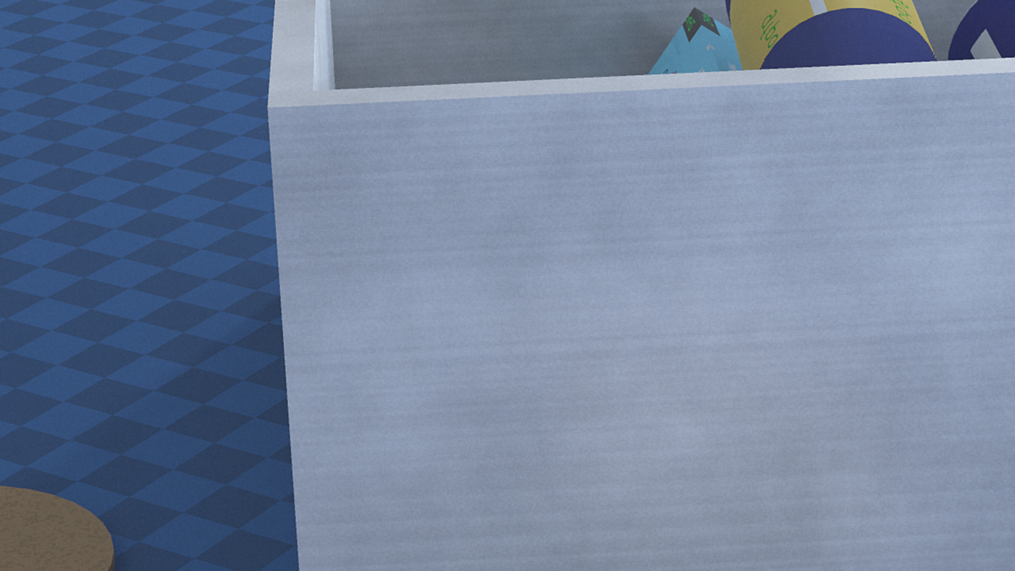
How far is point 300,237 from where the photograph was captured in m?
0.71

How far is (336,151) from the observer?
2.290ft

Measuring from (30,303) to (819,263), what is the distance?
0.39m

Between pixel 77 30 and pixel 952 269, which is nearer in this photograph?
pixel 952 269

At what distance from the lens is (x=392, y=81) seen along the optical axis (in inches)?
39.19

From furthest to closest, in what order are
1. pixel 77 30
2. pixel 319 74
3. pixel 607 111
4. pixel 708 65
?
1. pixel 77 30
2. pixel 708 65
3. pixel 319 74
4. pixel 607 111

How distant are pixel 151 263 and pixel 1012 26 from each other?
34.1 cm

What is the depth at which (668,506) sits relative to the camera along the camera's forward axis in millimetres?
743

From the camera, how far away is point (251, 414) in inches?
36.27

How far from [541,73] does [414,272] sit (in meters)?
0.30

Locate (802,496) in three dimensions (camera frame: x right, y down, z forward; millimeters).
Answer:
(80, 57, 744)

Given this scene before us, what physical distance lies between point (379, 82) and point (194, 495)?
19.5cm

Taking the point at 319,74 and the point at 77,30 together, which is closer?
the point at 319,74

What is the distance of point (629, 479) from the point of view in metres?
0.74

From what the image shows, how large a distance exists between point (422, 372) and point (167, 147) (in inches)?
18.17

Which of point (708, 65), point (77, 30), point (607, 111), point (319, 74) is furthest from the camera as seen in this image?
point (77, 30)

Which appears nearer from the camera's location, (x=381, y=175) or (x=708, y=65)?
(x=381, y=175)

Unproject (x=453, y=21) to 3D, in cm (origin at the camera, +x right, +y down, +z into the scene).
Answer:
(-1.9, -9.5, 98.8)

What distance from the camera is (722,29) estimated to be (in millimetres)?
966

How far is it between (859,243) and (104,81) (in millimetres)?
599

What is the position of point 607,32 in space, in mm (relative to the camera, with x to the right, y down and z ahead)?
(36, -91, 993)

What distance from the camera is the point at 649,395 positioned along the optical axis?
0.73 meters

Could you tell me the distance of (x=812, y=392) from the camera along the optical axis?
2.402 feet
